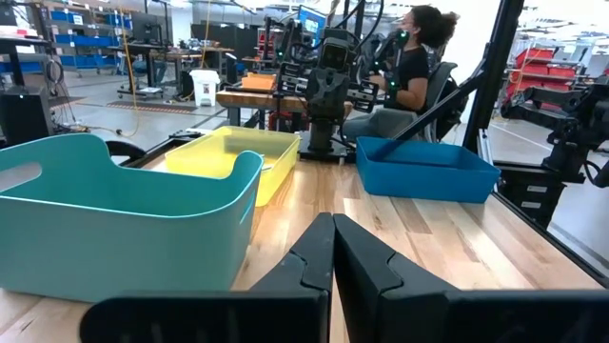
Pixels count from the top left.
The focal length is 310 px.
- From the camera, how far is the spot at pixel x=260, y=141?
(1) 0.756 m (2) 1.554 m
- 1
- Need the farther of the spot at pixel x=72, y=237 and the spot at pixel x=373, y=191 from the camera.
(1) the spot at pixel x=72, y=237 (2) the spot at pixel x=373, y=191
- 2
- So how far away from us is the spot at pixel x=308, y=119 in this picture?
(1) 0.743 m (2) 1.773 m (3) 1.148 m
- 1
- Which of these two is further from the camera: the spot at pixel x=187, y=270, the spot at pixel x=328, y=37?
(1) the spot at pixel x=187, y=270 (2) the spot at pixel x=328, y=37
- 2
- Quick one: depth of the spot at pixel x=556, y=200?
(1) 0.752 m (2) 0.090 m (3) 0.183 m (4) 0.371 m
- 1
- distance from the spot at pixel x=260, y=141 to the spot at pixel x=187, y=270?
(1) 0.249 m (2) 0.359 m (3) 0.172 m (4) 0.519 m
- 4
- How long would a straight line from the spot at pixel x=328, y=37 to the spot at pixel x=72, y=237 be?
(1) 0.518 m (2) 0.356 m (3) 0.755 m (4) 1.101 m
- 1
